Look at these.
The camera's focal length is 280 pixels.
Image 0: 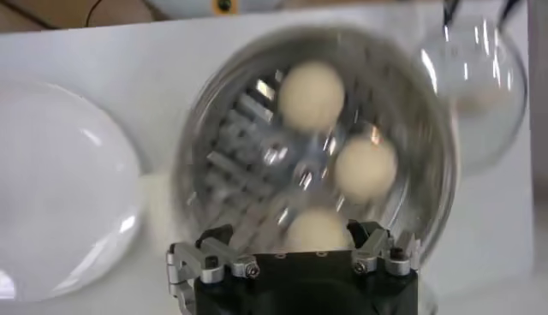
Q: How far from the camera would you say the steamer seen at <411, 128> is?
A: 35.4 cm
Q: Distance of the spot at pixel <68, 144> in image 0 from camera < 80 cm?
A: yes
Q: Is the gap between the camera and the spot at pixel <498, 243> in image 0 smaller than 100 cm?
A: yes
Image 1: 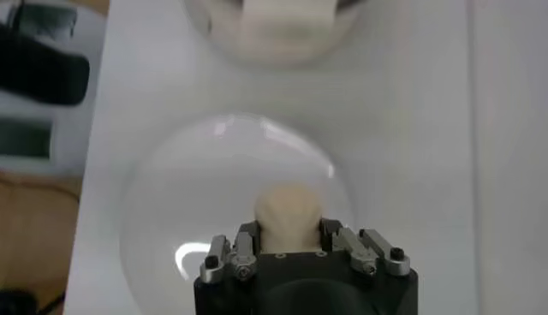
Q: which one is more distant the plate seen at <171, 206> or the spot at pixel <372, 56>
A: the spot at pixel <372, 56>
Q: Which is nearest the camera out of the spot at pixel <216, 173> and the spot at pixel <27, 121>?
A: the spot at pixel <216, 173>
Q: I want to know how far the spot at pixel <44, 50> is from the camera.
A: 79.5 cm
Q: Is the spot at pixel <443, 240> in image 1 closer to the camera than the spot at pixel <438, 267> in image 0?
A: yes
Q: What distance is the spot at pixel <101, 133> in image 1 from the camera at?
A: 39.1 cm
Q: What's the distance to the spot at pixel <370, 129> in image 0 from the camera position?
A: 36.0 cm
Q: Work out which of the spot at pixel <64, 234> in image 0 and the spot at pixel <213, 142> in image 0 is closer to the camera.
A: the spot at pixel <213, 142> in image 0
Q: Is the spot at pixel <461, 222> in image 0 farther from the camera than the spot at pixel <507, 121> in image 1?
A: yes
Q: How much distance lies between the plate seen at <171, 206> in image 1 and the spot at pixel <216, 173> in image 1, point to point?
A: 7.5 cm
